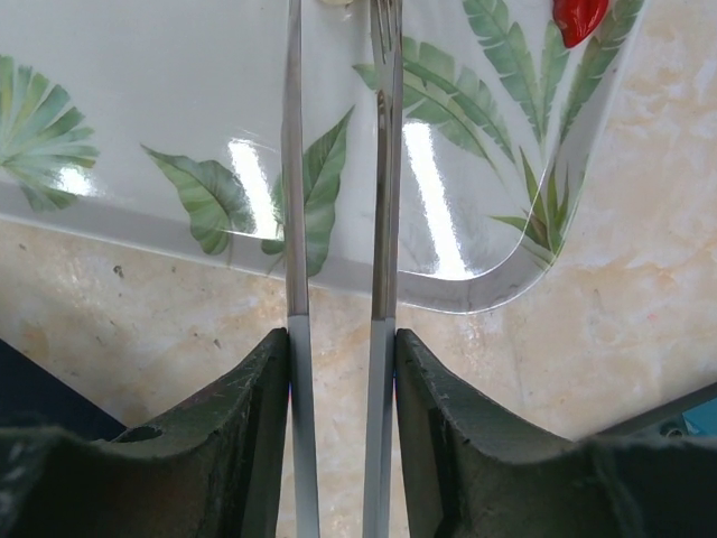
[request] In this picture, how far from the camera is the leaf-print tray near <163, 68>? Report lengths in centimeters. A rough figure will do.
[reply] 20
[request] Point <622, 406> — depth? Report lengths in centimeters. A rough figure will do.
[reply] 25
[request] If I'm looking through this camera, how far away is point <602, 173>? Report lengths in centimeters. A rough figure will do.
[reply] 22
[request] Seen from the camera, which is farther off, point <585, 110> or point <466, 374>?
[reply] point <466, 374>
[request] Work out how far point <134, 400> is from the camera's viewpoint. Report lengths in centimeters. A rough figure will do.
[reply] 24
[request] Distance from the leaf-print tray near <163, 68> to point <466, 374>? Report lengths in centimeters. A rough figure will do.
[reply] 20
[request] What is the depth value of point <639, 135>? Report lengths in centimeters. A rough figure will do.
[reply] 22
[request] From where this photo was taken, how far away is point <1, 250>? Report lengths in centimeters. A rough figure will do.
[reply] 22
